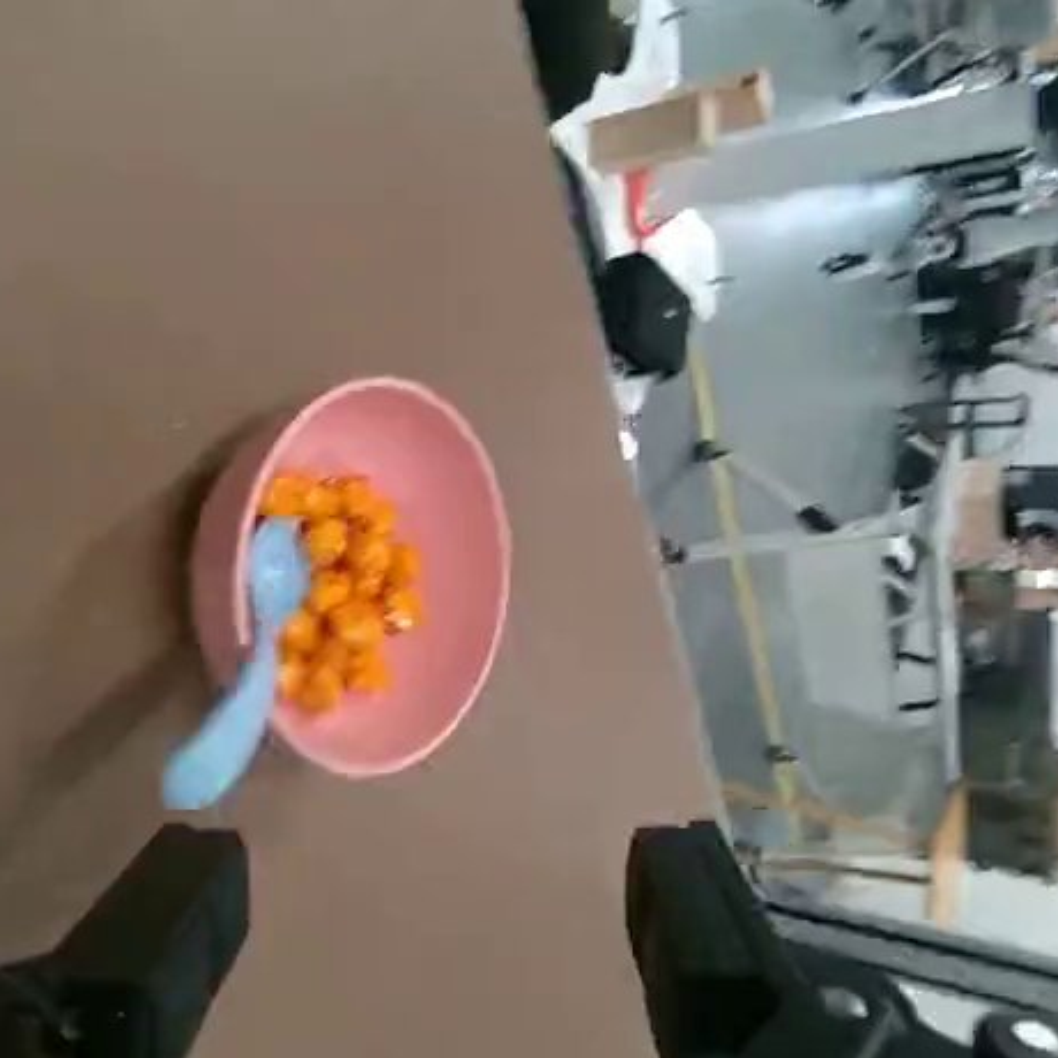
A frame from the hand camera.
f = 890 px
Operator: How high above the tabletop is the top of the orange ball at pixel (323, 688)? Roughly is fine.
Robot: 3 cm
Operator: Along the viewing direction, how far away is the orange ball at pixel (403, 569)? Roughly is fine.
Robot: 35 cm
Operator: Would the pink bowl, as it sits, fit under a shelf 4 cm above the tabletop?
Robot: No
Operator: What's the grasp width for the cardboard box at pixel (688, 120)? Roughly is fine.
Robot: 12 cm
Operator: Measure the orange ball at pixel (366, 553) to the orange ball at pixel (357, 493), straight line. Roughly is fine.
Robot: 2 cm
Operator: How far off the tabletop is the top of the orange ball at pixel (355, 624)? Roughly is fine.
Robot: 3 cm
